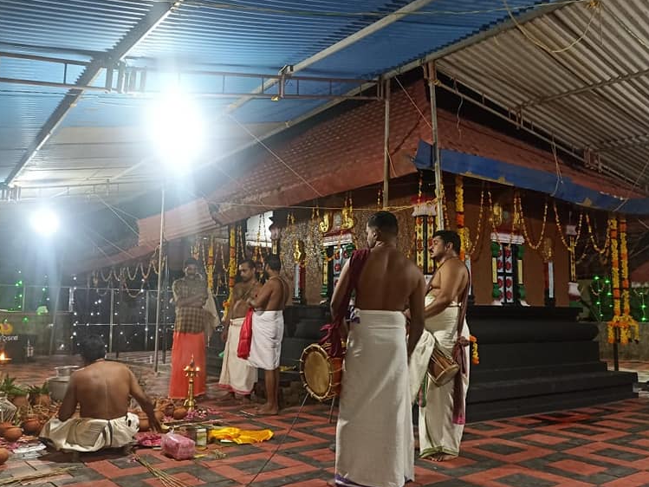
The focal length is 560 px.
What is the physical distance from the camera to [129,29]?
5.40 metres

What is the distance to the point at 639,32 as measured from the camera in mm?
6830

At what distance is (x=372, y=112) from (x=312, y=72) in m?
2.05

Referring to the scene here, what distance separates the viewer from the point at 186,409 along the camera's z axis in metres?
6.57

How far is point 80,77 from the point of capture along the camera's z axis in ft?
21.0

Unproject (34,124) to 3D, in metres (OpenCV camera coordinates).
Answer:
(-4.05, -1.66, 7.60)

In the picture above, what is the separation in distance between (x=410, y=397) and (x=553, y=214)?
778 cm

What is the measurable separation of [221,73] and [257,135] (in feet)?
13.0

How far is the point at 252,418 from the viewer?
675 cm

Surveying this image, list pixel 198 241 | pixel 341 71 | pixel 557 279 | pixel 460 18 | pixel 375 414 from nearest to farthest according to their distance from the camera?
pixel 375 414 < pixel 460 18 < pixel 341 71 < pixel 557 279 < pixel 198 241

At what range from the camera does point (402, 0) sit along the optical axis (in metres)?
5.63

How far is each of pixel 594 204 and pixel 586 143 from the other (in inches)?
54.9

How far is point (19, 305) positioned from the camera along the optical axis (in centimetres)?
1765

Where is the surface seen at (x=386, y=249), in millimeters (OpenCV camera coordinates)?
(458, 50, 4190)

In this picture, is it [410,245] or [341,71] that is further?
[410,245]

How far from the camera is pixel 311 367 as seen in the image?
4.42 metres

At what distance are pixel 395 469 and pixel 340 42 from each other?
453 centimetres

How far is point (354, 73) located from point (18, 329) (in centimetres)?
1228

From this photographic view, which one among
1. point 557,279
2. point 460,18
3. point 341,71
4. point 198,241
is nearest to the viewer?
point 460,18

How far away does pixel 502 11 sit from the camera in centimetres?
625

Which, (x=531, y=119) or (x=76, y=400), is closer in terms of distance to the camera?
(x=76, y=400)

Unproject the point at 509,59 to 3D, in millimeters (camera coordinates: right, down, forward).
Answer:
(2547, -2546, 7867)

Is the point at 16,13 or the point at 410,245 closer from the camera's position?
the point at 16,13
